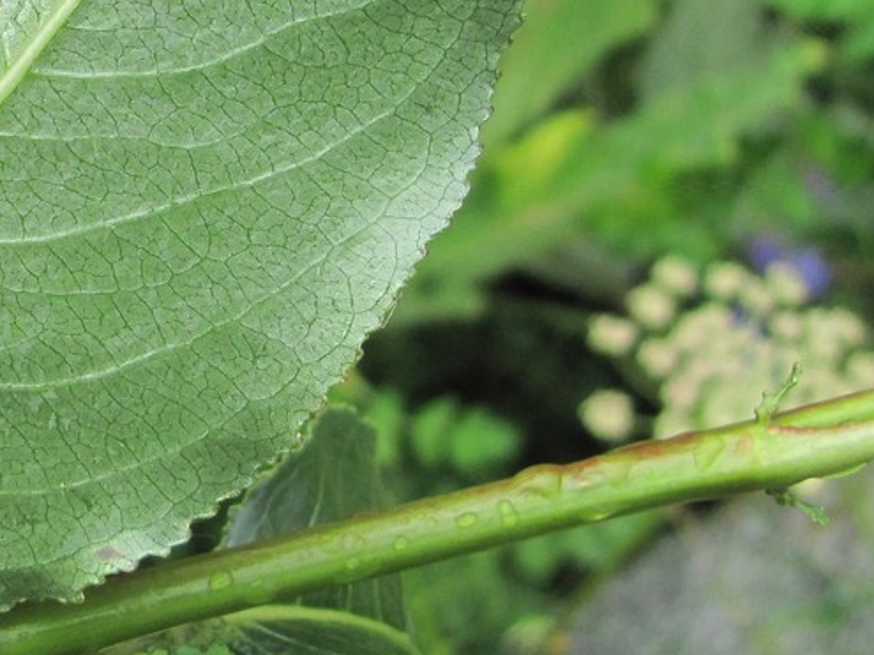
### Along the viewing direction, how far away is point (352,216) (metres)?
about 0.411 metres

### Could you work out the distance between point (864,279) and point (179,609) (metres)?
about 0.673 metres

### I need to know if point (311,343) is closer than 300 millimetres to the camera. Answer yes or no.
no

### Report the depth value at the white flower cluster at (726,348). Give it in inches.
about 31.1 inches

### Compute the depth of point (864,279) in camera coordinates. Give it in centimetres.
about 102.6 centimetres

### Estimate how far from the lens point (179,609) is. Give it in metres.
about 0.417 metres

